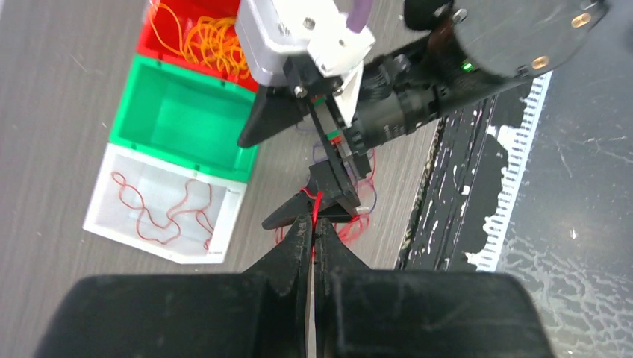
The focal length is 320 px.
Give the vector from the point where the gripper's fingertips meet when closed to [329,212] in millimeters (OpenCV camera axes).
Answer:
(13, 6, 96)

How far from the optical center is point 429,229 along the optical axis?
0.48 metres

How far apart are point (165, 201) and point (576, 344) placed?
649mm

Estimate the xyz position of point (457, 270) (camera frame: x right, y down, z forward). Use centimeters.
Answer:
(21.4, 13.5, 48.4)

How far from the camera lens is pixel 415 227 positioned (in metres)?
0.48

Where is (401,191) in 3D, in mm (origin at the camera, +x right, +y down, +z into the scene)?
(128, 15, 481)

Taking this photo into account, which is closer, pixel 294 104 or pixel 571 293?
pixel 294 104

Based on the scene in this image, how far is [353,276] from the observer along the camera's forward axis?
0.04 meters

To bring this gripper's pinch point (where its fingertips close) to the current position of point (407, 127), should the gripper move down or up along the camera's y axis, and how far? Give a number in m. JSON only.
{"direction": "up", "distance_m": 0.054}

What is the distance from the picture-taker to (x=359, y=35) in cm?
14.0

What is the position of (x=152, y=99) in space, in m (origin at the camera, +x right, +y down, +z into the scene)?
(-0.237, -0.118, 0.464)

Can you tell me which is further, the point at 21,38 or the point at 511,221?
the point at 21,38

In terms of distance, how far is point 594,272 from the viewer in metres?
0.47

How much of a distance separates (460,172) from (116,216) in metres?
0.50

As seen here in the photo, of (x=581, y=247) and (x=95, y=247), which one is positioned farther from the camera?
(x=95, y=247)

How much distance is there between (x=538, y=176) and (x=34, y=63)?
2.592 ft

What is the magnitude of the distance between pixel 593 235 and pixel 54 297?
2.723 feet

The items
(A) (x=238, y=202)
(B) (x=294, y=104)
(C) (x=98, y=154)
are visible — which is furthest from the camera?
(C) (x=98, y=154)

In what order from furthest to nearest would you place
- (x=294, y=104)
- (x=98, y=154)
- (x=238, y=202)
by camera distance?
(x=98, y=154), (x=238, y=202), (x=294, y=104)

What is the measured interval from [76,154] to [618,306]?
84.7 centimetres

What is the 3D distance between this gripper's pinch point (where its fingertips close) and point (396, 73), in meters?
0.11

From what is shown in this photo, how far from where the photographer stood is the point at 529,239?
1.542 ft

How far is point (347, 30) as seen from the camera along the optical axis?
5.54 inches

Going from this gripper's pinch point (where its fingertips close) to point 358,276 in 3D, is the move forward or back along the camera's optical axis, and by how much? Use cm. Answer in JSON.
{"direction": "back", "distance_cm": 11.5}

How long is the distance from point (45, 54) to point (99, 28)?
95 millimetres

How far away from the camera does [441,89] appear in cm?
19.7

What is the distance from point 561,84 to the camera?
1.528 feet
